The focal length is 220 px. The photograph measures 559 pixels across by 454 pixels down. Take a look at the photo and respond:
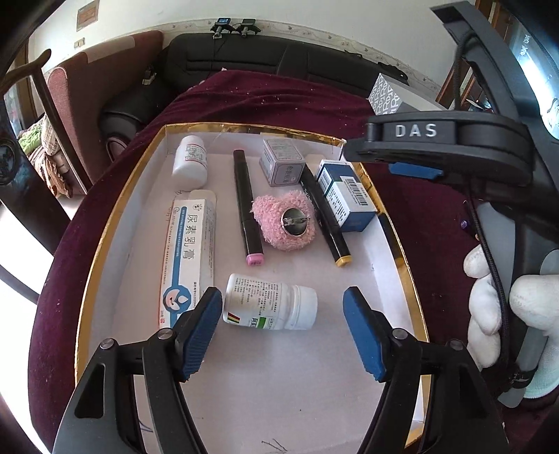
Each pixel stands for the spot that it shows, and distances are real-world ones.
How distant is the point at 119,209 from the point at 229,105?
0.837 feet

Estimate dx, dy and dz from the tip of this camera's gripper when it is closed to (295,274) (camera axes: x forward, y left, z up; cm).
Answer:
(3.9, -1.2, 0.4)

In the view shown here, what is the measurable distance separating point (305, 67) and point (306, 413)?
1.516 m

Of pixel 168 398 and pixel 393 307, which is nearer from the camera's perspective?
pixel 168 398

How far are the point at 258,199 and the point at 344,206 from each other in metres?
0.077

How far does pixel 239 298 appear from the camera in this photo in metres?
0.119

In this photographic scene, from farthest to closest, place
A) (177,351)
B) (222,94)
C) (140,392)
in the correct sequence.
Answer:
(222,94), (140,392), (177,351)

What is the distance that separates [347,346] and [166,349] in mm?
130

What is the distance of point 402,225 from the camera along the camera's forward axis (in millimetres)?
238

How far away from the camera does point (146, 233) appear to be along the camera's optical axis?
15.9cm

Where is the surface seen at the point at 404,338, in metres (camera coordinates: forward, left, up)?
(0.068, -0.049, -0.041)

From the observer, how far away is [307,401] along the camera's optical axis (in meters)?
0.114

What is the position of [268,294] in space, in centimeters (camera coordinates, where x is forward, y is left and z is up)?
(12.5, 0.7, -3.5)

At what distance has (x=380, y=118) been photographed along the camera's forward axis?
0.083m

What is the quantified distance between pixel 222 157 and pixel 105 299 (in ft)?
0.631

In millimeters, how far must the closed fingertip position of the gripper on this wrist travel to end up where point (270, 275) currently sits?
36

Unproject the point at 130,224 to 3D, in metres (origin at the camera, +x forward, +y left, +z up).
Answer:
(0.147, 0.125, 0.010)

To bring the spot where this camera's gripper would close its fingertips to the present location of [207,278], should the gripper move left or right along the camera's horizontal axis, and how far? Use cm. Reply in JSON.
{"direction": "left", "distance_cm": 5.1}

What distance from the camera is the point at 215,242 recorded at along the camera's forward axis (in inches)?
6.76

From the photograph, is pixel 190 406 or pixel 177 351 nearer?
pixel 177 351

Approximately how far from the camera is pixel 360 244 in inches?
7.93

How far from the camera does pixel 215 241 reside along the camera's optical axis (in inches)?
6.78

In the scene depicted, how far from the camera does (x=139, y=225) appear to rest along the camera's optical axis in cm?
16.1

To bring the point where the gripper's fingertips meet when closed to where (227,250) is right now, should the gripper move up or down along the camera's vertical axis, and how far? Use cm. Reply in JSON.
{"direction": "up", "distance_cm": 2.2}

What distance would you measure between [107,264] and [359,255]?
0.212 metres

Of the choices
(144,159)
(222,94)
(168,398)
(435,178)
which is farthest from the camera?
(222,94)
